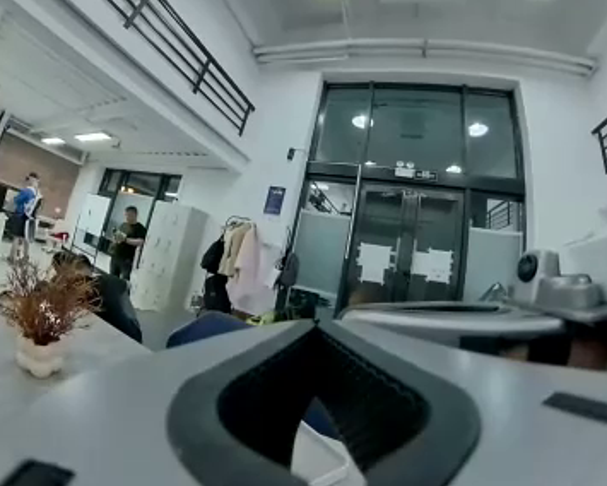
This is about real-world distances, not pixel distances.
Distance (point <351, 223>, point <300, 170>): 3.8 feet
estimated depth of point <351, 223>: 12.5 feet
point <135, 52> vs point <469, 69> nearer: point <135, 52>
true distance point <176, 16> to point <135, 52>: 3.4 feet
